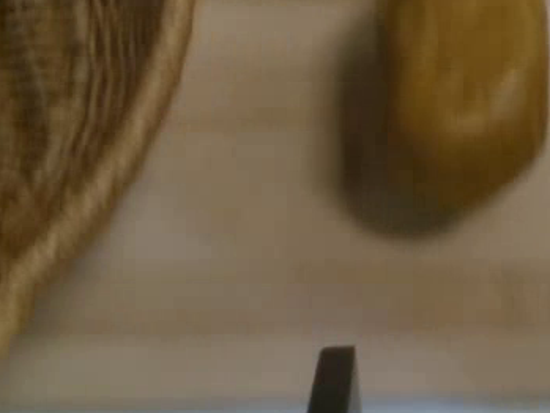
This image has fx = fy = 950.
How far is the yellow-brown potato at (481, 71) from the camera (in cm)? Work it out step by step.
Actual span ≈ 5.0 cm
Endpoints: (386, 76), (547, 68)
Apparent span = √((547 - 386)² + (76 - 68)²) = 161 px
Depth = focal length · actual span / apparent span = 950 · 5.0 / 161 = 29.5 cm
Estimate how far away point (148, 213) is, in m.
0.323
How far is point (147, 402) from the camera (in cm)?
30.8
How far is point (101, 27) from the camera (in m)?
0.323
